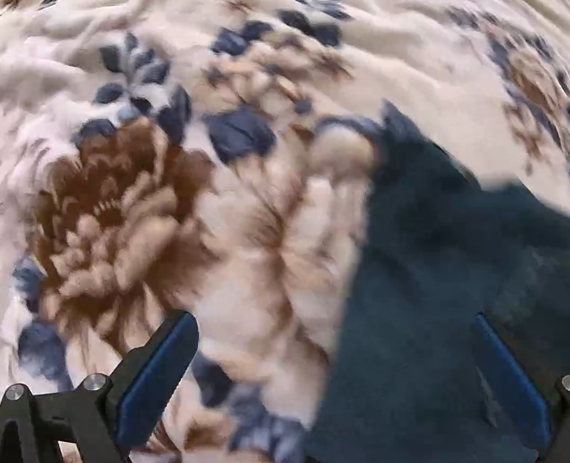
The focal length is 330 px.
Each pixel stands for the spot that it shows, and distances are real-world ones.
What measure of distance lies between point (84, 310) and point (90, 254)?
0.032m

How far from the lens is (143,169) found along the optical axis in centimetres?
17.9

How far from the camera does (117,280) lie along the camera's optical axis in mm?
163

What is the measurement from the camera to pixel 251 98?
205 millimetres

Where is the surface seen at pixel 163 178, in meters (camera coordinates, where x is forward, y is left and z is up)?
(0.181, 0.071, 0.030)

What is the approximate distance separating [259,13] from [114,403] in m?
0.275

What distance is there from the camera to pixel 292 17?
0.233 meters

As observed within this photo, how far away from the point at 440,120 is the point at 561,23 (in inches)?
15.59

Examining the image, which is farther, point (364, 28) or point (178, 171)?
point (364, 28)

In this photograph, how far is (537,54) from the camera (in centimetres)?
27.3

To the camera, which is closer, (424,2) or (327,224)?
(327,224)

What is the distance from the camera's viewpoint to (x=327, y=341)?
17.7 centimetres

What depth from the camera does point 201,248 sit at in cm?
17.6

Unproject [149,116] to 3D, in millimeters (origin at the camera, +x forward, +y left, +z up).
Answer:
(188, 88, 70)

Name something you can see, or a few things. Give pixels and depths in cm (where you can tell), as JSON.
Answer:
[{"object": "bedspread", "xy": [221, 11], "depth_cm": 22.6}, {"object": "pants", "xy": [463, 291]}]

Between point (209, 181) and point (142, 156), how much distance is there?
0.150 feet

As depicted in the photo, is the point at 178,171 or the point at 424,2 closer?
the point at 178,171

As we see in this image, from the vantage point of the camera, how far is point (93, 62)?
20.9 centimetres
